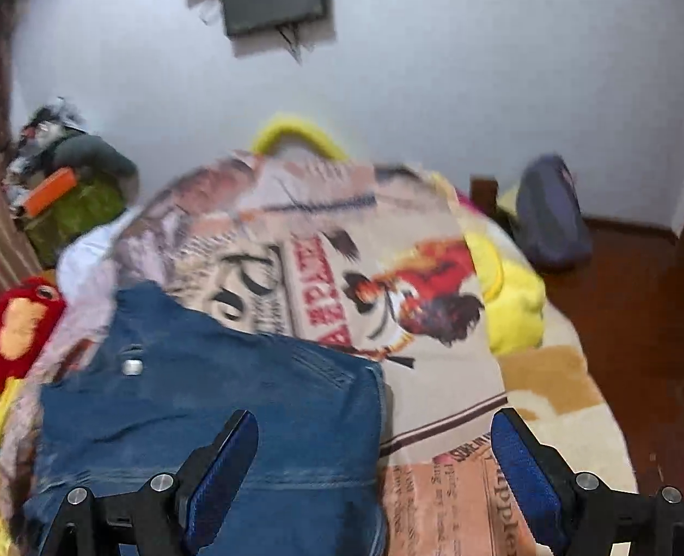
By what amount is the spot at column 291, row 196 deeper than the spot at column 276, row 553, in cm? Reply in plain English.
In this image, the spot at column 291, row 196 is behind the spot at column 276, row 553 by roughly 44.9 centimeters.
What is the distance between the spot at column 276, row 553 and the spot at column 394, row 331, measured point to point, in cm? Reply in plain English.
In the real scene, the spot at column 276, row 553 and the spot at column 394, row 331 are separated by 24.5 centimeters, point to point.
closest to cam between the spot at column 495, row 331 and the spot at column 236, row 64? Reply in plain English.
When the spot at column 495, row 331 and the spot at column 236, row 64 are compared by distance to the camera, the closer is the spot at column 495, row 331.
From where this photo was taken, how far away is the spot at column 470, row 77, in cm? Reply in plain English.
From the lens, the spot at column 470, row 77 is about 107.9 centimeters away.
